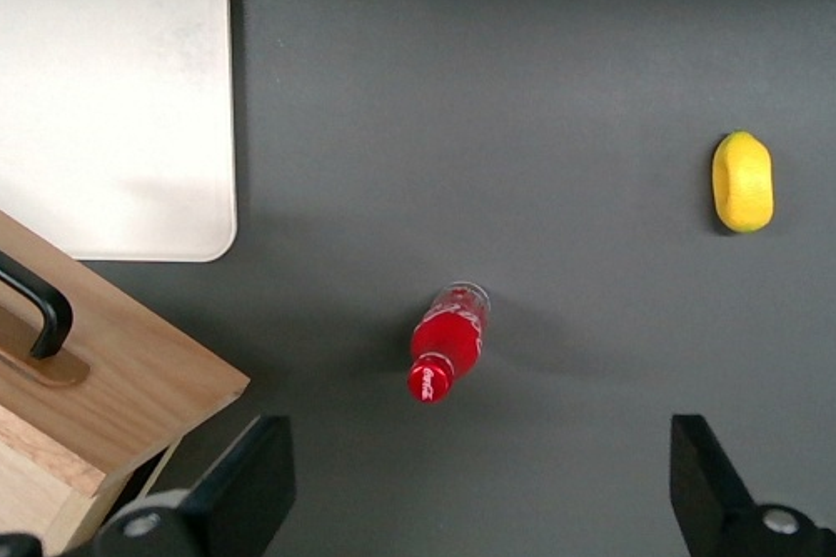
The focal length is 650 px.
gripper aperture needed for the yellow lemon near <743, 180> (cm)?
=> About 5.2 centimeters
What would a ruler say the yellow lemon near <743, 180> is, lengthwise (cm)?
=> About 8.6 centimeters
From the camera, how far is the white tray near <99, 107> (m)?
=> About 0.591 meters
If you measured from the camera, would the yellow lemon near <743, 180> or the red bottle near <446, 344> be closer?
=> The red bottle
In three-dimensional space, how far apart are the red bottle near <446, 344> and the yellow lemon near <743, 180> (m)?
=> About 0.274 meters
